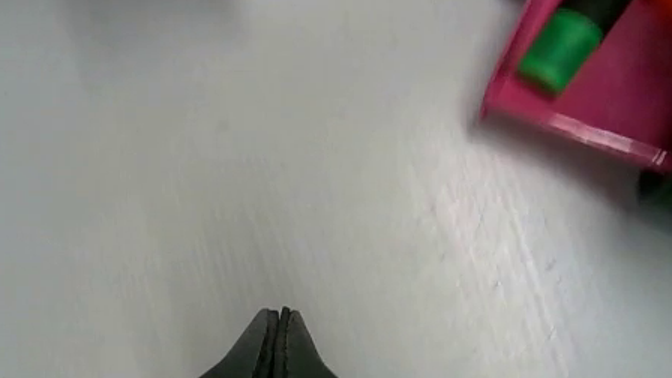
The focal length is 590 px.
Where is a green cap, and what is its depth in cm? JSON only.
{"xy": [569, 36], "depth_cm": 27.5}
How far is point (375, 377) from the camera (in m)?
0.30
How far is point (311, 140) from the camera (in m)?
0.32
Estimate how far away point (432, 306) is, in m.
0.30
